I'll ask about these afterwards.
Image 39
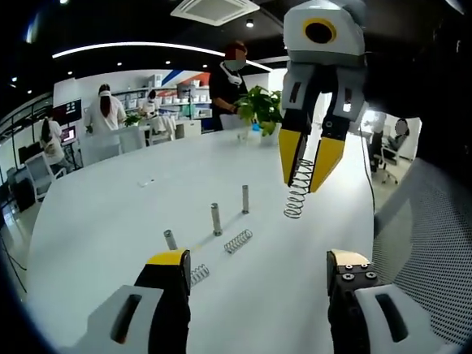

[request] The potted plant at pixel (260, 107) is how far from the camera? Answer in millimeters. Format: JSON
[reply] {"answer_mm": 792}
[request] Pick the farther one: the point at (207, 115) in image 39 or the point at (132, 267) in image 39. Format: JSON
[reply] {"answer": "point at (207, 115) in image 39"}
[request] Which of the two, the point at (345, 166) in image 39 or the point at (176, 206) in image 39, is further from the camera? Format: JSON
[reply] {"answer": "point at (345, 166) in image 39"}
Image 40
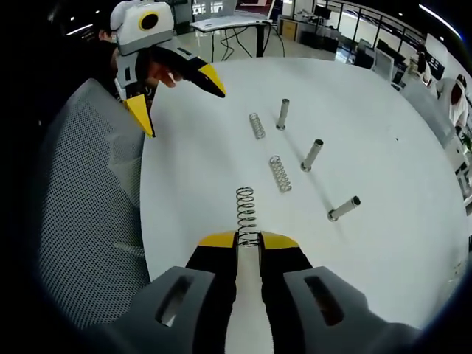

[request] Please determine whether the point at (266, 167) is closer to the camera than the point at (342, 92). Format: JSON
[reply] {"answer": true}
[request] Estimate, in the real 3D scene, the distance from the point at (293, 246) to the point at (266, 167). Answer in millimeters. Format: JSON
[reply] {"answer_mm": 153}
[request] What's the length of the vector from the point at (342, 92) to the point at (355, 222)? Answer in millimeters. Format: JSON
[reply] {"answer_mm": 432}
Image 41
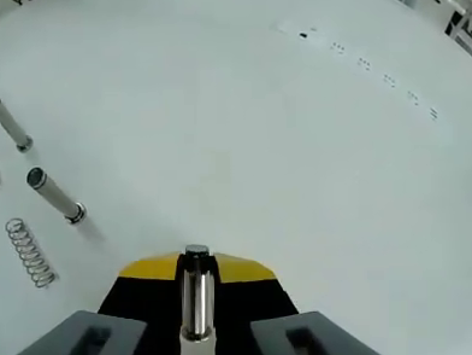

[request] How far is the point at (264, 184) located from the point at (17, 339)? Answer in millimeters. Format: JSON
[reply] {"answer_mm": 211}
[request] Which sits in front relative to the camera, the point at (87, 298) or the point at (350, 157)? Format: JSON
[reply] {"answer": "point at (87, 298)"}
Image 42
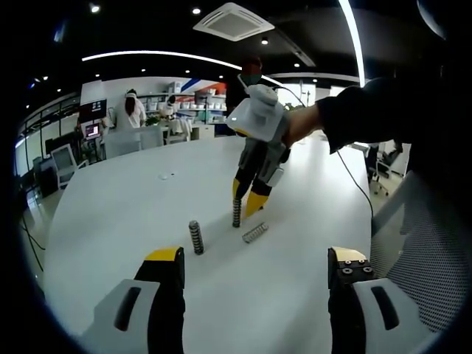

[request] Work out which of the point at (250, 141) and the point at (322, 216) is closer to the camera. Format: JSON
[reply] {"answer": "point at (250, 141)"}
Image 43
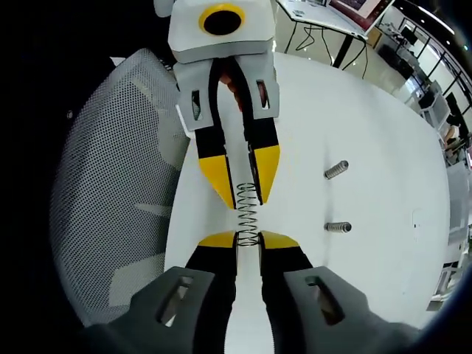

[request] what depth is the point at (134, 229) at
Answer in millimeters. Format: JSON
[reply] {"answer_mm": 185}
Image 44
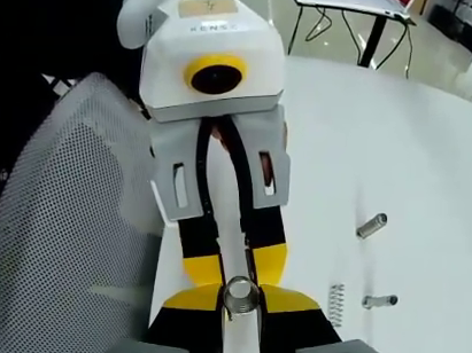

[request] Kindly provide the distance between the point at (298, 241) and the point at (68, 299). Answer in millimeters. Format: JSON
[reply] {"answer_mm": 266}
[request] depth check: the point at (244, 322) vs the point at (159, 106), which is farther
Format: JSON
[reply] {"answer": "point at (244, 322)"}
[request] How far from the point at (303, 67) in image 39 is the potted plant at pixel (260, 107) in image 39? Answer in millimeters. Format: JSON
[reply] {"answer_mm": 697}
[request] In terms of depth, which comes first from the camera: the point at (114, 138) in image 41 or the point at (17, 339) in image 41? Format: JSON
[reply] {"answer": "point at (17, 339) in image 41"}
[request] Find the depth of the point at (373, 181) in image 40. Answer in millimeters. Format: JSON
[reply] {"answer_mm": 212}
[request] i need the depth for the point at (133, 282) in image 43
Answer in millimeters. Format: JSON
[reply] {"answer_mm": 146}
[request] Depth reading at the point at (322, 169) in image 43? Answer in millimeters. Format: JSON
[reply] {"answer_mm": 251}
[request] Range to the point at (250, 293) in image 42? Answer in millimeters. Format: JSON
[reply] {"answer_mm": 158}
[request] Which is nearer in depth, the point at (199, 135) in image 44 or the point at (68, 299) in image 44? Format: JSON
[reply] {"answer": "point at (199, 135) in image 44"}
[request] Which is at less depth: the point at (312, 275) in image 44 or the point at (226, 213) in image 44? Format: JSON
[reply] {"answer": "point at (312, 275) in image 44"}
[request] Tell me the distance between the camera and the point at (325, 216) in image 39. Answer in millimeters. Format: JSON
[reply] {"answer_mm": 306}
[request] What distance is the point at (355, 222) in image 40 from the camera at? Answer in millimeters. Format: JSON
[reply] {"answer_mm": 175}
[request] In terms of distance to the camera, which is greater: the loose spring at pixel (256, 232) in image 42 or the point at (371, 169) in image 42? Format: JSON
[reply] {"answer": "point at (371, 169) in image 42"}
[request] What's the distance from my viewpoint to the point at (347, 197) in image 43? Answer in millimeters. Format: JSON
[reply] {"answer_mm": 233}
